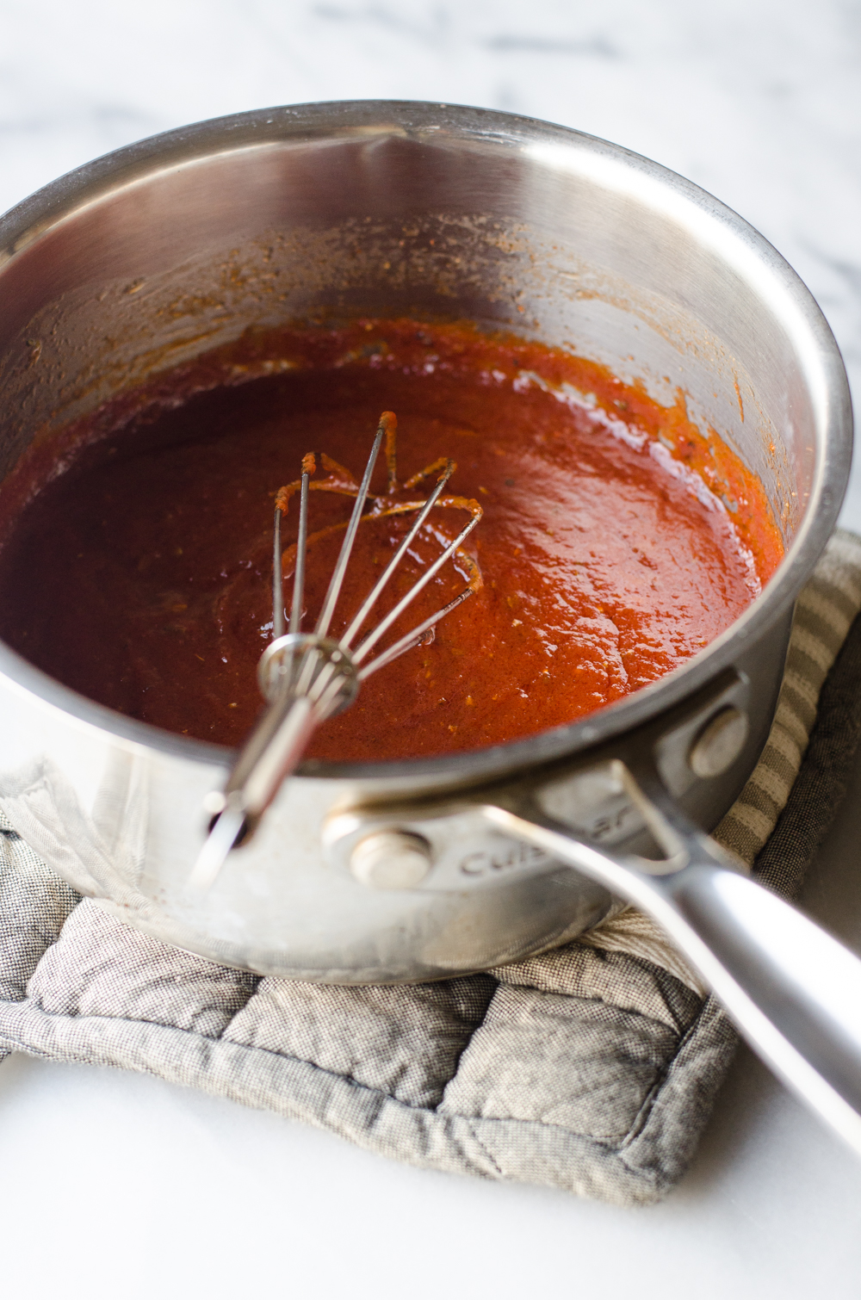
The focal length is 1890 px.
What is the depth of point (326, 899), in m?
0.41
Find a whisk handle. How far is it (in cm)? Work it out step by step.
Location: (270, 754)
Endpoints: (242, 808), (305, 696)
Span in pixels = sqrt((305 - 242)**2 + (808 - 696)**2) = 129 px
Physical span ~ 2.5 cm
Depth = focal length * physical span / span in pixels = 1890 * 2.5 / 129 = 36.6 cm
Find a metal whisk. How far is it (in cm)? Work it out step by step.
Location: (319, 657)
Endpoints: (201, 887), (397, 423)
Span in pixels = sqrt((397 - 201)**2 + (887 - 423)**2) = 504 px
Physical span ~ 10.9 cm
Depth = focal length * physical span / span in pixels = 1890 * 10.9 / 504 = 40.9 cm
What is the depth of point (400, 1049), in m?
0.48
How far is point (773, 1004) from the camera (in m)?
0.37
